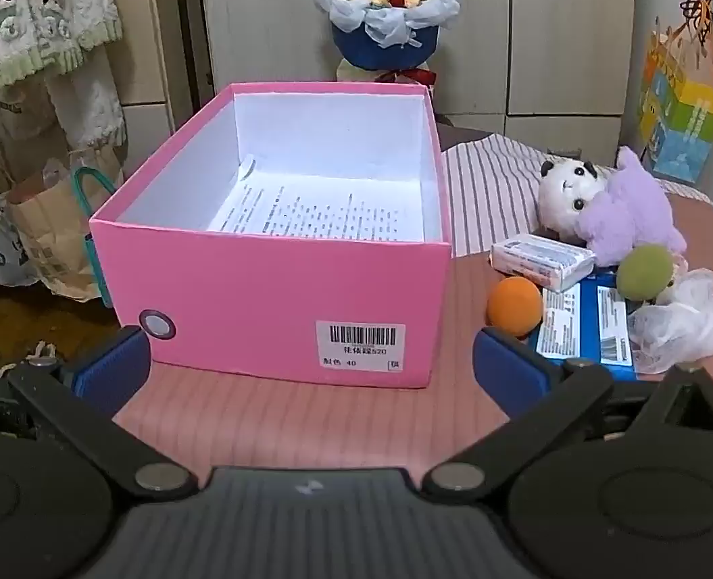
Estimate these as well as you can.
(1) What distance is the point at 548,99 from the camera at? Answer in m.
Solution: 1.107 m.
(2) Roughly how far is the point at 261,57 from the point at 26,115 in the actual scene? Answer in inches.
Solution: 28.6 in.
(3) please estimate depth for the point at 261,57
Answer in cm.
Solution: 103.0 cm.
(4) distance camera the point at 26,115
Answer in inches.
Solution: 44.8 in.
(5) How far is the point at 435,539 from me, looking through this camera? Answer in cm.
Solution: 5.5 cm.
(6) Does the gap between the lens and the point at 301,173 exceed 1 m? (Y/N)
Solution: N.
